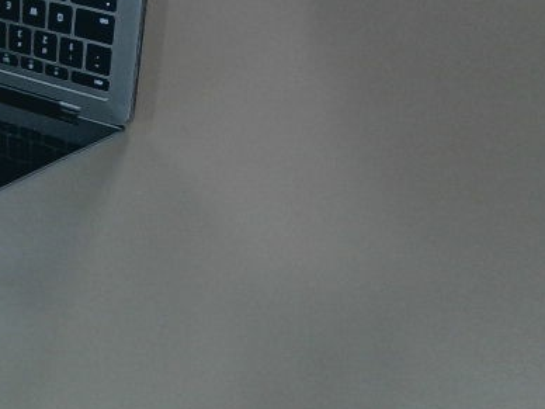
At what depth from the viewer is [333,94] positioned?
0.333 m

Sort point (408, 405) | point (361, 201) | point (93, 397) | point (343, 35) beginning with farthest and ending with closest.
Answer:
1. point (93, 397)
2. point (408, 405)
3. point (361, 201)
4. point (343, 35)

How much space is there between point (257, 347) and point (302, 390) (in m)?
0.035

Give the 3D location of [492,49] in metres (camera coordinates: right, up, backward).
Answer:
(0.100, 0.071, -0.300)

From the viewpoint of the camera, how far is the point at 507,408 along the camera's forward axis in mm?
352

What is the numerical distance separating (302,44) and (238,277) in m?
0.142

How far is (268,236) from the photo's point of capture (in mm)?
371

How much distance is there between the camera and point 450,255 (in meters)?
0.337

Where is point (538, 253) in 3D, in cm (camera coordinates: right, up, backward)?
(12.6, -2.3, -32.2)

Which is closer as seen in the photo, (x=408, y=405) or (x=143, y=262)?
(x=408, y=405)

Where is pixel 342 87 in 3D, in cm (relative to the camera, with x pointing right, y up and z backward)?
(3.5, 5.9, -33.0)

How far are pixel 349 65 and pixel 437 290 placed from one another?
4.89 inches

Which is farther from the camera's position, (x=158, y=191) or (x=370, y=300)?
(x=158, y=191)

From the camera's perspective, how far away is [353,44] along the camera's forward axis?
1.052 feet

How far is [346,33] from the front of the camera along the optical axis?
0.320m

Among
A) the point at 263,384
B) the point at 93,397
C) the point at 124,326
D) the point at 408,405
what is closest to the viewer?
the point at 408,405

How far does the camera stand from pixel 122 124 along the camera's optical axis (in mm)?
376

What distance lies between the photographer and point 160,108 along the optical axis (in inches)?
14.61

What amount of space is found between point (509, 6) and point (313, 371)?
0.224 m

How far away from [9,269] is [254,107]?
227mm

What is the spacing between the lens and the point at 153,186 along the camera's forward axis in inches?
15.32

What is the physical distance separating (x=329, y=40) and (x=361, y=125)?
1.83 inches

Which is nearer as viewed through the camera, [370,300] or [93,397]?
[370,300]
